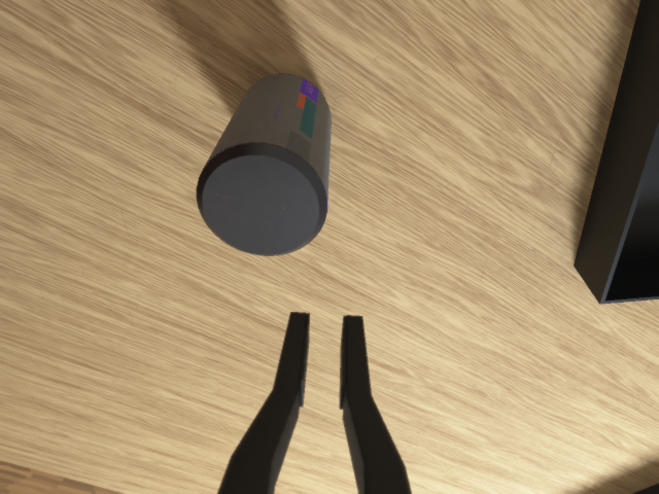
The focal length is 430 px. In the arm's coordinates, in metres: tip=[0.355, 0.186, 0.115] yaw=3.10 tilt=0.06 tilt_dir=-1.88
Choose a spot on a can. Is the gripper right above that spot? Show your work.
Can: at (270, 169)
Where the gripper would land: (333, 121)
Gap right in the image ≈ -0.029 m
Gap up in the image ≈ 0.022 m, ignoring height (the point only appears below the landing spot because of the viewpoint)
Image right, in the arm's axes = (cos(yaw), sin(yaw)) = (cos(3.10), sin(3.10)) = (-0.999, 0.042)
Image up, in the arm's axes = (-sin(yaw), cos(yaw)) = (-0.042, -0.999)
Move = gap right · image right + gap up · image up = -0.029 · (-0.999, 0.042) + 0.022 · (-0.042, -0.999) = (0.028, -0.023) m
Goal = tip + move = (0.355, 0.186) + (0.028, -0.023) = (0.383, 0.163) m
Distance to move = √(0.028² + (-0.023)²) = 0.036 m
Lined up (within 0.02 m)? 0.036 ≥ 0.02, so no
